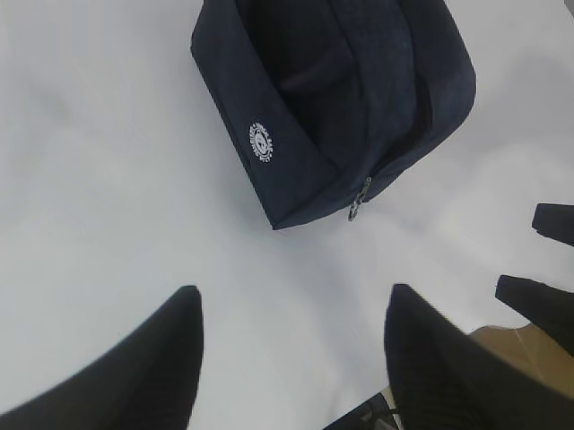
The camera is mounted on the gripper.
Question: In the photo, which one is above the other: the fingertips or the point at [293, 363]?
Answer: the fingertips

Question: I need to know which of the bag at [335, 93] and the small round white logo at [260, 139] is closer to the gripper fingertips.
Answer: the bag

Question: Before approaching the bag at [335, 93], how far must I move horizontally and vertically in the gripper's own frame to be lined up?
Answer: 2.8 cm right and 3.5 cm up

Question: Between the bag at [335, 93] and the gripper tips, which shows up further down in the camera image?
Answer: the gripper tips

